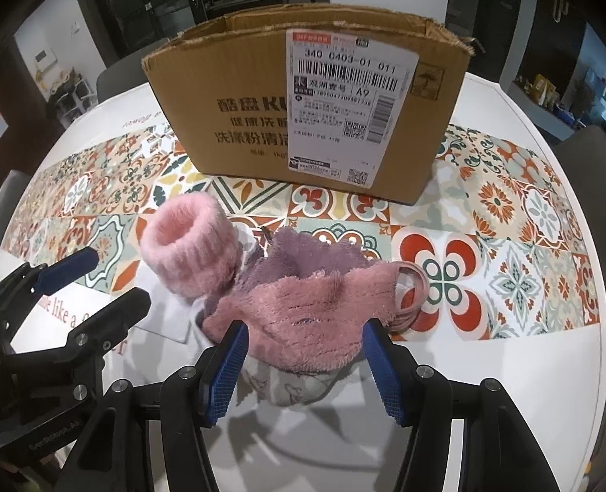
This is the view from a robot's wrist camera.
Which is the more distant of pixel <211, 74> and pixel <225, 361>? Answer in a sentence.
Pixel <211, 74> is the farther one.
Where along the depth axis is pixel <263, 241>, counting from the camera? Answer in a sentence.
I'd say 206 millimetres.
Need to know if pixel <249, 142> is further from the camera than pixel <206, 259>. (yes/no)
Yes.
